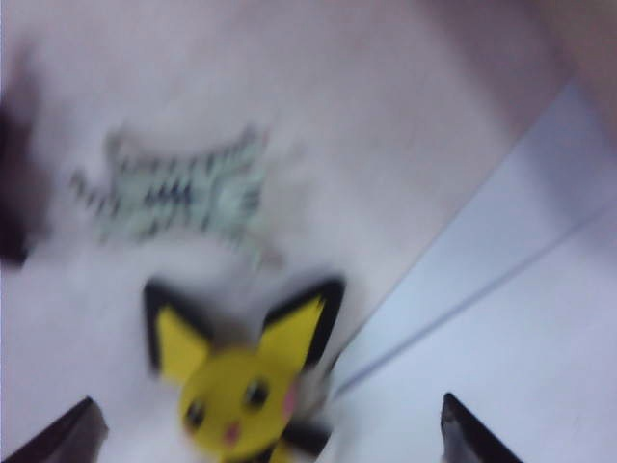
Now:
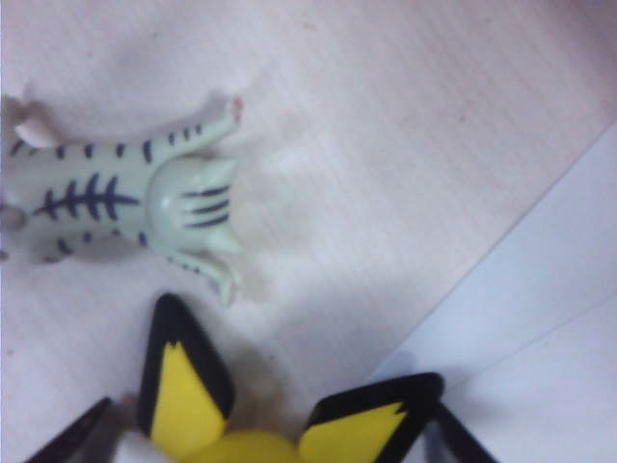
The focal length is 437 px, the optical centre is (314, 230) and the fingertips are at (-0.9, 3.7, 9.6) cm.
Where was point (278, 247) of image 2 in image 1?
[290, 232]
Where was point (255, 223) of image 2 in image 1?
[276, 215]
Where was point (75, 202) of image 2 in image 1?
[164, 199]
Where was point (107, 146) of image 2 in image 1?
[184, 162]
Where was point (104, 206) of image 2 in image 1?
[182, 202]
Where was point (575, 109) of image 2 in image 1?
[486, 142]
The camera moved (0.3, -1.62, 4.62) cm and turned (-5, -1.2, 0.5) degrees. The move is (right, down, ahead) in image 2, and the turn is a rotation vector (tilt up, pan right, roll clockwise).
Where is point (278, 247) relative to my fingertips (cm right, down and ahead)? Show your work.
Same point in image 1: (290, 232)
Lens distortion: small
Corrected for the turn = (290, 232) rotated by (5, 1.2, -0.5) degrees = (299, 194)
Disparity in y = 194 - 247 = -53 px
Pixels from centre = 194 - 230 = -36 px
Depth = (focal length × move down - pixels from centre × move ahead) / disparity = (437 × (-1.62) - (-36) × 4.62) / (-53) = (-707.94 - (-166.32)) / (-53) = -541.62 / (-53) = 10.2 cm
Right of the camera = (x - centre x) × depth / focal length = (278 - 314) × 10.2 / 437 = -0.8 cm
Down from the camera = (y - centre y) × depth / focal length = (247 - 230) × 10.2 / 437 = 0.4 cm
From the fingertips = (right, down, depth) - fingertips = (-0.8, 0.4, 10.2) - (-0.9, 3.7, 9.6) = (0.1, -3.3, 0.6) cm
If I closed now, would that point be between the fingertips? no
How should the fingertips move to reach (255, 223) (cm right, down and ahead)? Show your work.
Same point in image 1: (276, 215)
Lens distortion: small
Corrected for the turn = (276, 215) rotated by (5, 1.2, -0.5) degrees = (285, 177)
Disparity in y = 177 - 223 = -46 px
Pixels from centre = 177 - 230 = -53 px
Depth = (focal length × move down - pixels from centre × move ahead) / disparity = (437 × (-1.62) - (-53) × 4.62) / (-46) = (-707.94 - (-244.86)) / (-46) = -463.08 / (-46) = 10.1 cm
Right of the camera = (x - centre x) × depth / focal length = (255 - 314) × 10.1 / 437 = -1.4 cm
Down from the camera = (y - centre y) × depth / focal length = (223 - 230) × 10.1 / 437 = -0.2 cm
From the fingertips = (right, down, depth) - fingertips = (-1.4, -0.2, 10.1) - (-0.9, 3.7, 9.6) = (-0.5, -3.9, 0.5) cm
If I closed now, would that point be between the fingertips? no
